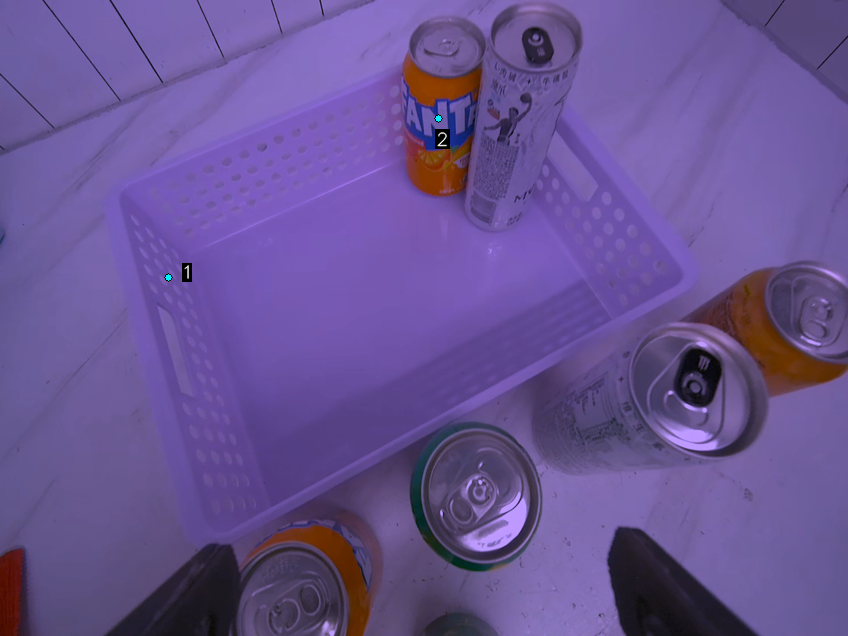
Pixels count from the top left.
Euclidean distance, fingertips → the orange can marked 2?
27.2cm
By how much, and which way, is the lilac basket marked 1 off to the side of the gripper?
17.6cm to the left
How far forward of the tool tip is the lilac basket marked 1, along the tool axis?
21.6cm
